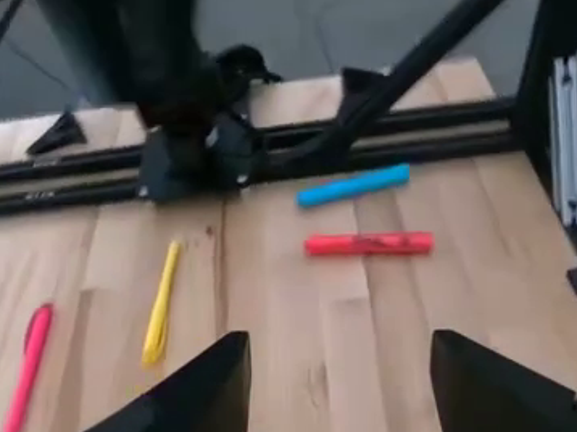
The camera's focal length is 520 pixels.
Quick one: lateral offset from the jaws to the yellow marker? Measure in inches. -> left: 5.4
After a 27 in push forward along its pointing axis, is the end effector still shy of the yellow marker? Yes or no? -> No
